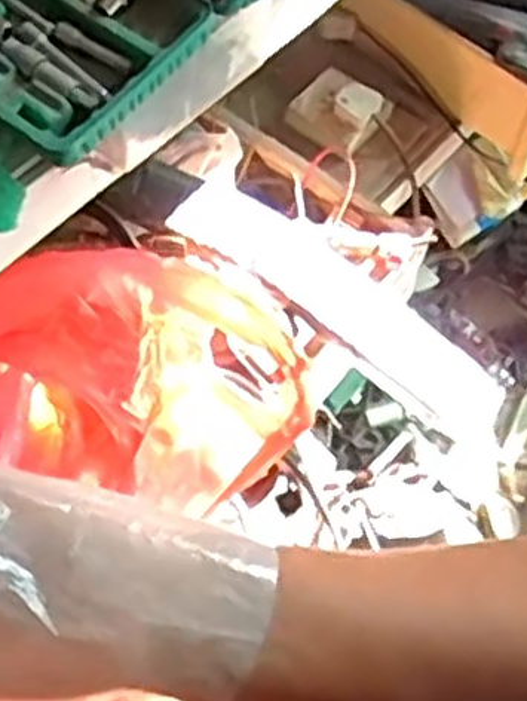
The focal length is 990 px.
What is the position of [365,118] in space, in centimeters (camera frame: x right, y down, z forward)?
(11.0, -25.1, 106.3)

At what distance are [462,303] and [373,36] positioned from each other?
2.203 ft

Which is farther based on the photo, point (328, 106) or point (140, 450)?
point (328, 106)

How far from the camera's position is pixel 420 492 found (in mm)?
1483

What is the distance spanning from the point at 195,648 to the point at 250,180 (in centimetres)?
70.6

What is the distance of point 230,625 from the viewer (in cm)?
36.0

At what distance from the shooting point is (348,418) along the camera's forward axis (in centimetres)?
147.0

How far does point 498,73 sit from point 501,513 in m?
0.724

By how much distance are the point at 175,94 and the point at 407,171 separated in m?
0.597

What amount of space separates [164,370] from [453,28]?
1.858 feet

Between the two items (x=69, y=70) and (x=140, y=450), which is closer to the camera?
(x=69, y=70)

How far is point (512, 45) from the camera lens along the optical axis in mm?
1030

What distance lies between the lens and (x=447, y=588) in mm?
386

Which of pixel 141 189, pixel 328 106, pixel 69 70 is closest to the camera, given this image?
pixel 69 70

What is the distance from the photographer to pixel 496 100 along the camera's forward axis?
1.083 metres

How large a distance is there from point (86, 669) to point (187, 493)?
0.317 m

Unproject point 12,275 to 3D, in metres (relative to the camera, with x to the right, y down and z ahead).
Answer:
(-0.176, -0.053, 0.683)

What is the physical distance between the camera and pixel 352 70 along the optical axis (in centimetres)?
114.8

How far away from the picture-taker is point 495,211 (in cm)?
148.2

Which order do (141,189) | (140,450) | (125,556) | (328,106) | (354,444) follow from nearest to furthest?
(125,556) → (140,450) → (141,189) → (328,106) → (354,444)

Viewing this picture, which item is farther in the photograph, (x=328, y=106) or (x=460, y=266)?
(x=460, y=266)

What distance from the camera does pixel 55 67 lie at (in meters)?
0.497

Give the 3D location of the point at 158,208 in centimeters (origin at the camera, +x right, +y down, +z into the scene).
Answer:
(-9.1, -12.2, 84.1)
